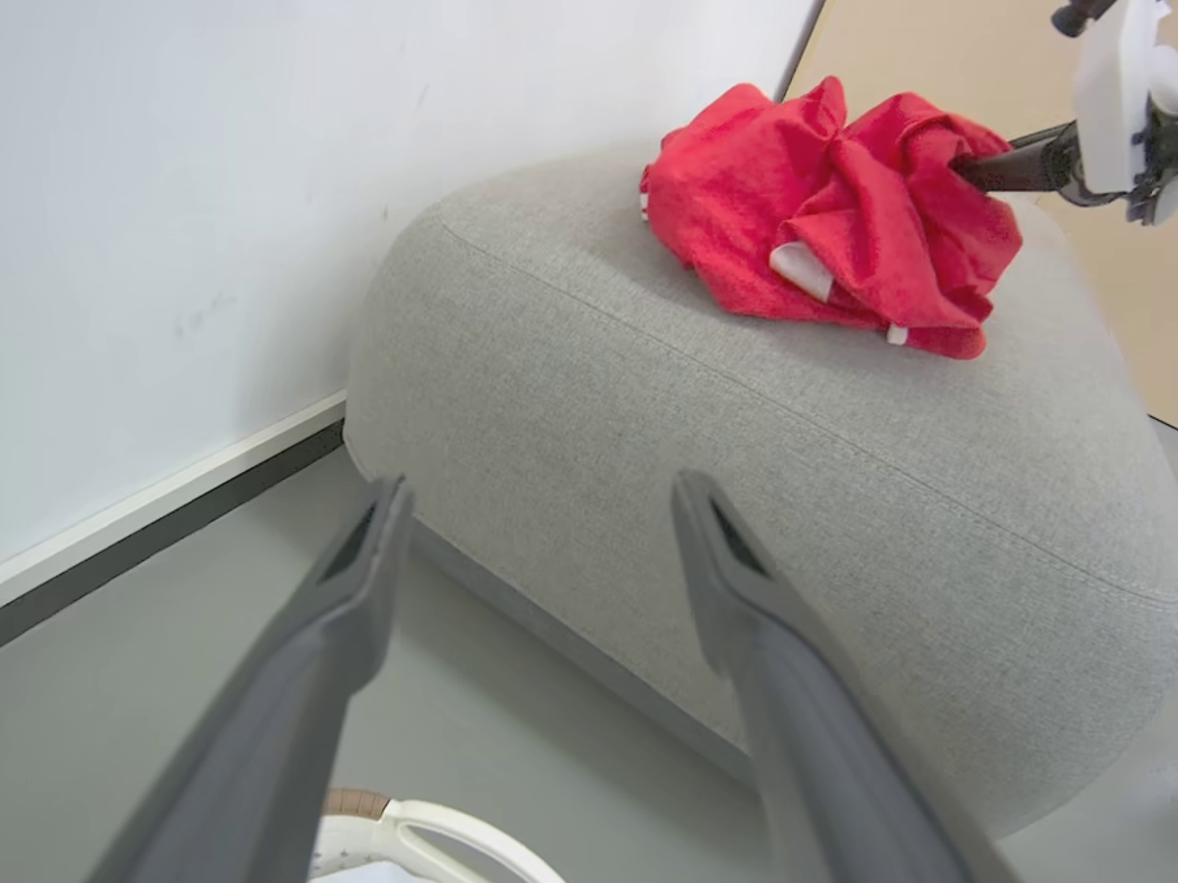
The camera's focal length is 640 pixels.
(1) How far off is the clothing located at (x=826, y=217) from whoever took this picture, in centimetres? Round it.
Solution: Around 36 cm
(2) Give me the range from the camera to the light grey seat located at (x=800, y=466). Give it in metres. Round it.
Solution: Around 0.34 m
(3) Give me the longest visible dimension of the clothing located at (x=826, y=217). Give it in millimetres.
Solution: Around 223 mm
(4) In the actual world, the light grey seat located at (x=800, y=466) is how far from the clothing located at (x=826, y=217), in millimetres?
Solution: Around 144 mm
